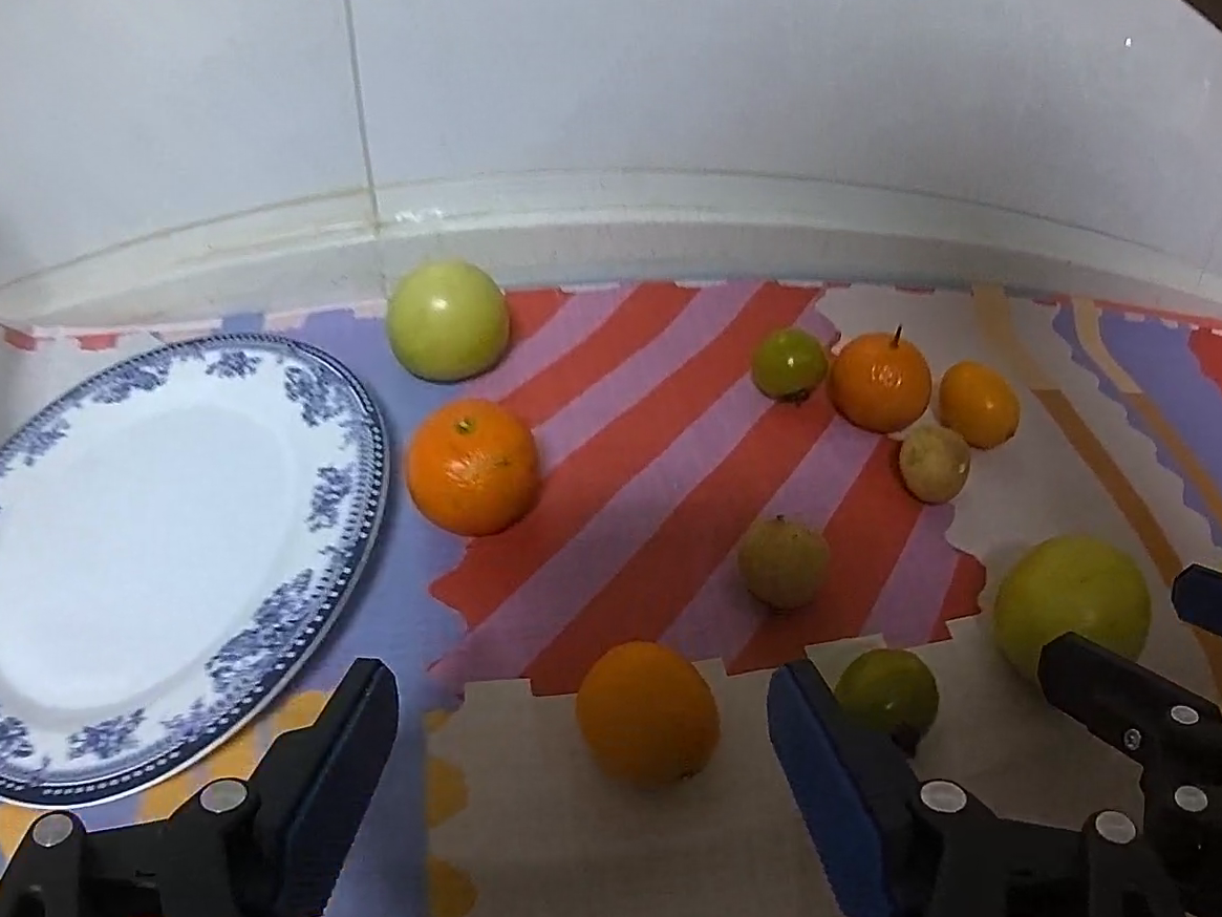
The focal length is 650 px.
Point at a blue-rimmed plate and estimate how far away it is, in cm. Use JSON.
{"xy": [137, 573], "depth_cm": 18.3}
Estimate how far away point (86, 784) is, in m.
0.12
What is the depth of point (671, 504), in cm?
20.9
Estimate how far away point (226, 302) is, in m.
0.27
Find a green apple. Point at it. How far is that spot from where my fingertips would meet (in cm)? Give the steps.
Where the fingertips would meet: pixel (580, 670), depth ≈ 13.1 cm
Green apple: pixel (446, 312), depth ≈ 23.0 cm
Forward = object depth - fingertip depth = 23.0 - 13.1 = 9.9 cm
Right of the fingertips ≈ -5.0 cm
Down from the fingertips ≈ -10.5 cm
Distance = √(forward² + right² + down²) = √(9.9² + (-5.0)² + (-10.5)²) = 15.3 cm
